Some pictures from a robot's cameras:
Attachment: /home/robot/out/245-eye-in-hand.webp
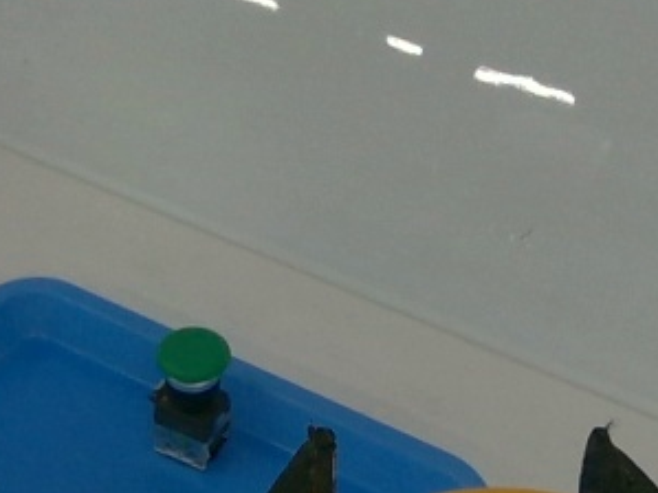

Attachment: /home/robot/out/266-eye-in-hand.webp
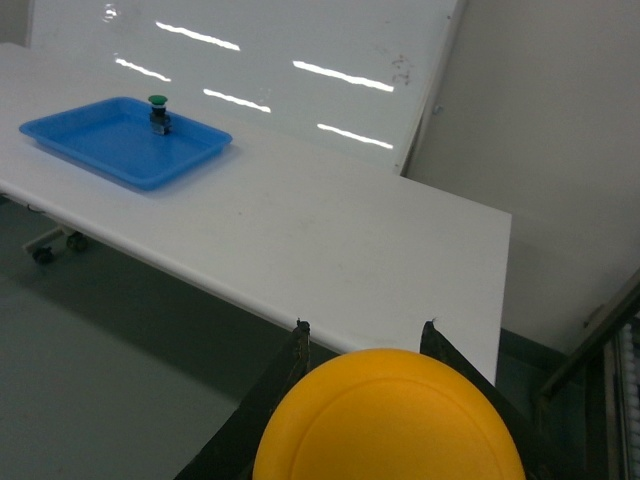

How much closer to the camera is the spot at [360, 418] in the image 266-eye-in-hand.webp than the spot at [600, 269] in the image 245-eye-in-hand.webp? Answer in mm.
516 millimetres
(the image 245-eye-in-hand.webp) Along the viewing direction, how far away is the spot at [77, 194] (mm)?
around 681 millimetres
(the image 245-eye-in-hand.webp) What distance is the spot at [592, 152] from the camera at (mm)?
around 571 millimetres
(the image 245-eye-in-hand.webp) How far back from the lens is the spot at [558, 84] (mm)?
around 571 millimetres
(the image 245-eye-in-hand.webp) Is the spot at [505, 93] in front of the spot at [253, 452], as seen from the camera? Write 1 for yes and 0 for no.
0
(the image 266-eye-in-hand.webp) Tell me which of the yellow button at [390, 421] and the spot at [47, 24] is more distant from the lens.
the spot at [47, 24]
